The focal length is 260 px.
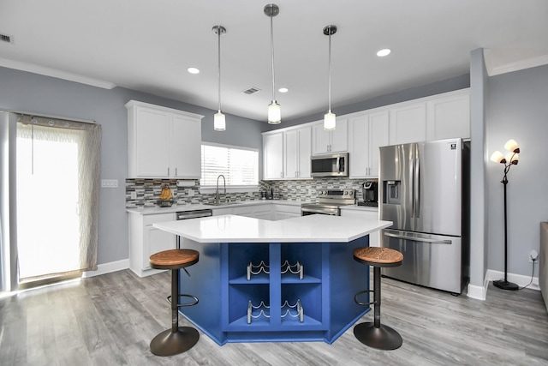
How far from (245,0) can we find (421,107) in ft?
8.90

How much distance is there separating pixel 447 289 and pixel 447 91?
101 inches

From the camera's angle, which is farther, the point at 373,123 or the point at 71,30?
the point at 373,123

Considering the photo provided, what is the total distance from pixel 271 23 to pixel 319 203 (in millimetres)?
3105

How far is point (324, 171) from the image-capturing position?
462 centimetres

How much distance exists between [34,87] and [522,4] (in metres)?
4.93

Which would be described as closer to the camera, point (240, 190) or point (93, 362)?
point (93, 362)

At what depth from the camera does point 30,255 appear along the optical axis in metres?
3.05

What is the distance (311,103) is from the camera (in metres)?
4.55

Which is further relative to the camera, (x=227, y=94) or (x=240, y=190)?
(x=240, y=190)

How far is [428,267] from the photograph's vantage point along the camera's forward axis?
3.03m

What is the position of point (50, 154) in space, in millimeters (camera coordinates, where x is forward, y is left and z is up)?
(3168, 2718, 343)

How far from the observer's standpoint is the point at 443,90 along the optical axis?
11.8 ft

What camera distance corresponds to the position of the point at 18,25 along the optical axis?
7.52ft

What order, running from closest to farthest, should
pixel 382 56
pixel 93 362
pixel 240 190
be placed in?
pixel 93 362, pixel 382 56, pixel 240 190

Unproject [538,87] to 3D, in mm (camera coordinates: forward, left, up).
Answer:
(3029, -3066, 1113)

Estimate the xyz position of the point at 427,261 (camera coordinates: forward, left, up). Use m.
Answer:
(3.03, -1.79, -0.92)

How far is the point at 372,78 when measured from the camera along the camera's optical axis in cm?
351

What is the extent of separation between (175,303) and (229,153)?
11.7 feet

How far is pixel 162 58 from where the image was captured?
2.92 metres

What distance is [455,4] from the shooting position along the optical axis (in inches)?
80.7

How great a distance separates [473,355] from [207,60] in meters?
3.60

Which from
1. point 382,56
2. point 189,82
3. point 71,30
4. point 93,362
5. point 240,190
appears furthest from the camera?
point 240,190
